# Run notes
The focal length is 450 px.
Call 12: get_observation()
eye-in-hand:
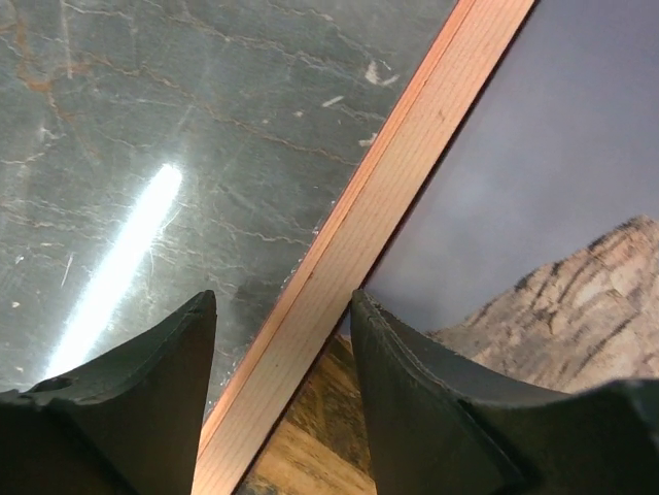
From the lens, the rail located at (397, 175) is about 16.0 cm away.
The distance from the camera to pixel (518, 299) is 16.2 cm.
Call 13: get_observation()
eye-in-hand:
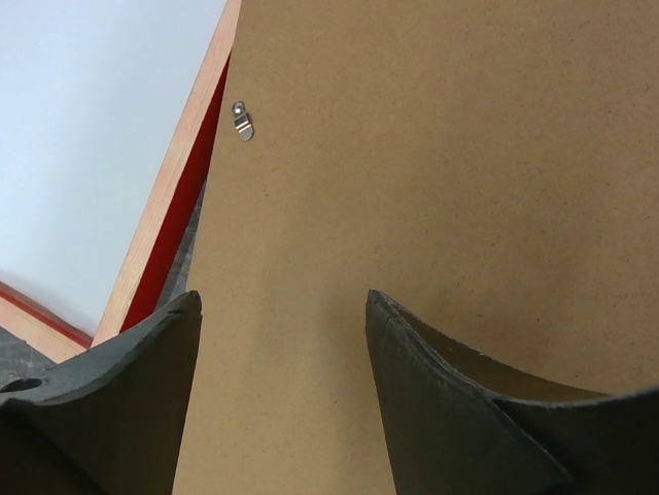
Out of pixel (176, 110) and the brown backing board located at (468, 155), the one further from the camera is pixel (176, 110).
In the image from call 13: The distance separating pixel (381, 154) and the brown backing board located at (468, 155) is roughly 3.6 cm.
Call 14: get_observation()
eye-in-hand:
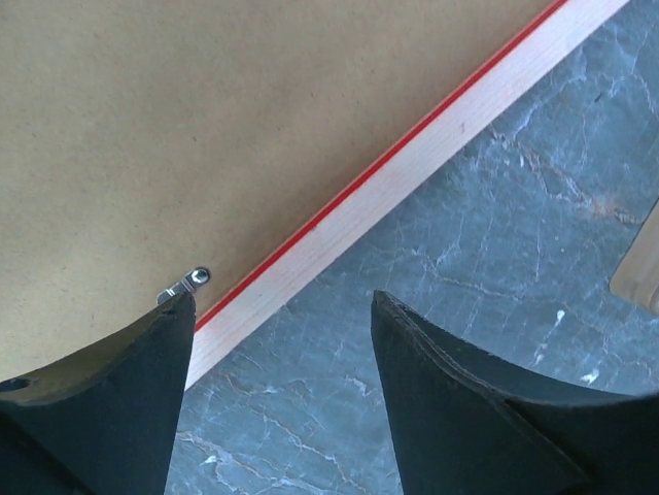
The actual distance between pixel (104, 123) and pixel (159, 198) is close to 3.1 cm.
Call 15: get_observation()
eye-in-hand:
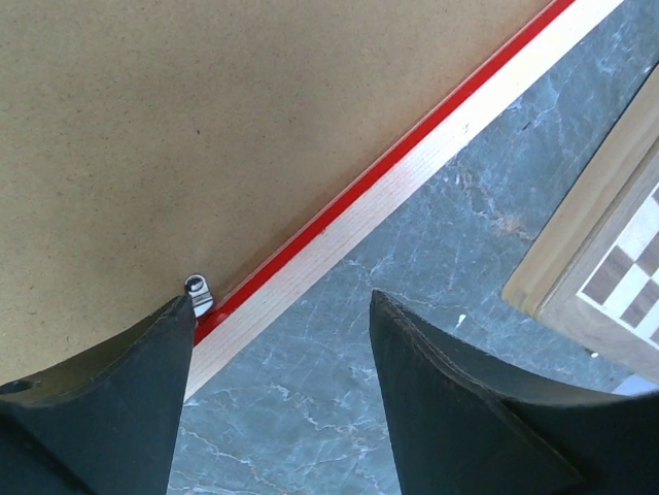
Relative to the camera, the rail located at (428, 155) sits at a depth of 17.8 cm.
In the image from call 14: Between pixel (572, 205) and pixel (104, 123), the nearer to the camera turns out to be pixel (104, 123).
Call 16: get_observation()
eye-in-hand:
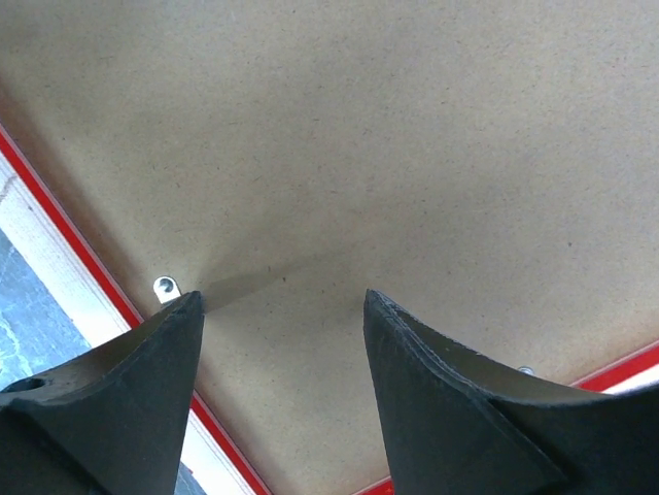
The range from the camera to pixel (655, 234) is 16.4 cm.
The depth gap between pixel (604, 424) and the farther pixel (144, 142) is 9.1 cm.
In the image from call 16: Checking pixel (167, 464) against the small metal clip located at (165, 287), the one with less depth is pixel (167, 464).
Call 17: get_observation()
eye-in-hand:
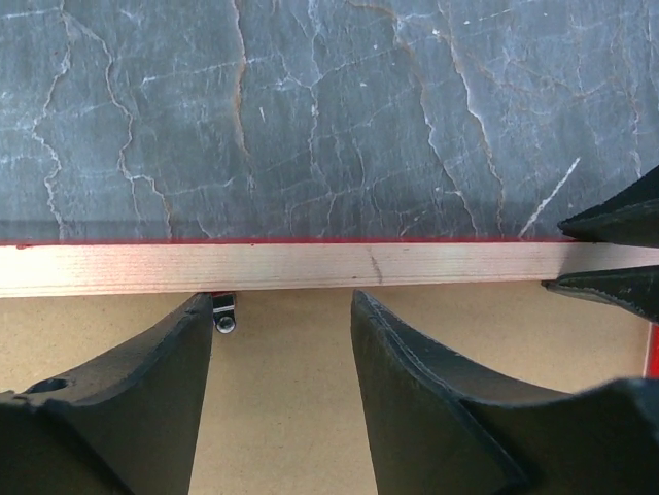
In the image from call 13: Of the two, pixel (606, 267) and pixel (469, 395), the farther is pixel (606, 267).
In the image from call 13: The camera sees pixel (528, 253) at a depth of 17.2 cm.
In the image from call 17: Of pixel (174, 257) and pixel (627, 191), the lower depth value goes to pixel (174, 257).
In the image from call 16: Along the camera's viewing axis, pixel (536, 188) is 15.5 cm out.
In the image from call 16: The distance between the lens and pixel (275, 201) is 14.6 cm.
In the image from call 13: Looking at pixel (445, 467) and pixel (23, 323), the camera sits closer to pixel (445, 467).
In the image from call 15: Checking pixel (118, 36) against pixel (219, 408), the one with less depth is pixel (118, 36).
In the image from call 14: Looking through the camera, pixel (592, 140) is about 21.0 cm away.
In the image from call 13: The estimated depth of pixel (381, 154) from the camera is 19.7 cm.
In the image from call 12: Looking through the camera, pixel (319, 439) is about 15.9 cm away.
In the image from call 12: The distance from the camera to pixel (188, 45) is 16.4 cm.
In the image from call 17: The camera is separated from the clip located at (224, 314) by 15.2 cm.
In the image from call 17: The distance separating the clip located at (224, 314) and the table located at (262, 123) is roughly 7.0 cm.
